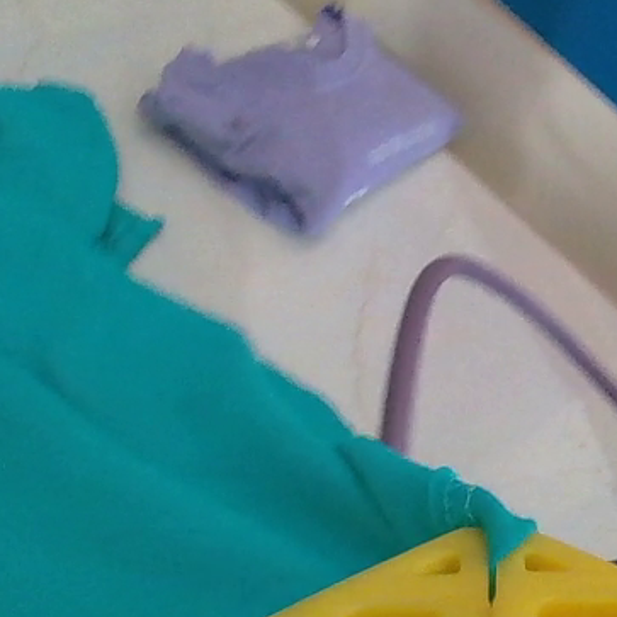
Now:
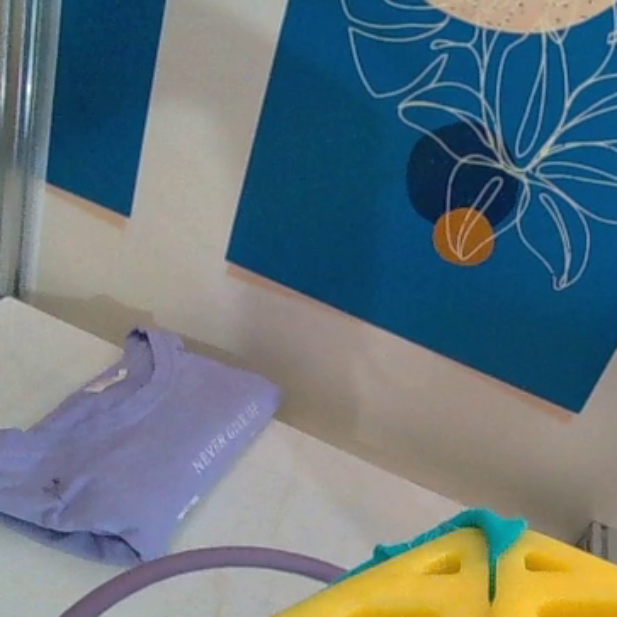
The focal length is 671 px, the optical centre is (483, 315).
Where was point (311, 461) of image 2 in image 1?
[473, 203]
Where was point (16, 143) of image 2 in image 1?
out of view
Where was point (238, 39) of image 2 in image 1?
out of view
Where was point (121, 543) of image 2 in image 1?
[286, 205]
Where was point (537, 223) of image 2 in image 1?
out of view
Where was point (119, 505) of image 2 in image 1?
[295, 165]
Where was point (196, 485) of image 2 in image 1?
[367, 177]
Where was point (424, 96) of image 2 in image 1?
out of view
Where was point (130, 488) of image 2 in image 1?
[307, 153]
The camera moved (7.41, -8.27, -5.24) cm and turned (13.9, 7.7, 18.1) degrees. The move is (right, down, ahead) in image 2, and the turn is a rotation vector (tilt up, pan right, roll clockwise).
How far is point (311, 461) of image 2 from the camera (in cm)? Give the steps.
Same point in image 1: (473, 203)
Lens distortion: small
Corrected for the turn = (473, 203) rotated by (-13.9, -7.7, -18.1) degrees = (375, 387)
Parallax in y = 387 − 461 = -74 px
Pixels from centre = 387 − 315 = 72 px
Depth = (focal length × move down − pixels from centre × move ahead) ÷ parallax = (671 × (-8.27) − 72 × (-5.24)) ÷ (-74) = (-5549.17 − (-377.28)) ÷ (-74) = -5171.89 ÷ (-74) = 69.9 cm
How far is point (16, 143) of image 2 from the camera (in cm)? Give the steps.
Same point in image 1: out of view, so can't triangulate
Depth by eye ≈ 67.0 cm
